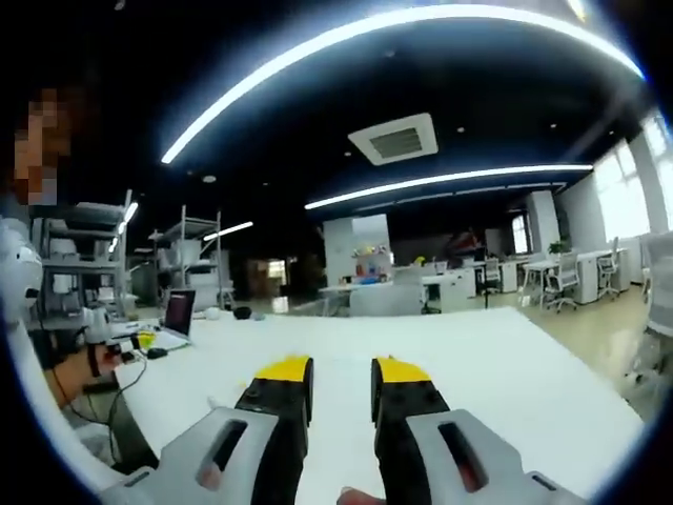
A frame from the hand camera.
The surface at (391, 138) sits 7.5 feet from the camera.
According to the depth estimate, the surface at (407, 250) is 16.6 feet from the camera.
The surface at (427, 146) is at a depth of 8.0 feet.
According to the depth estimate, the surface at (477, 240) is 15.2 feet from the camera.
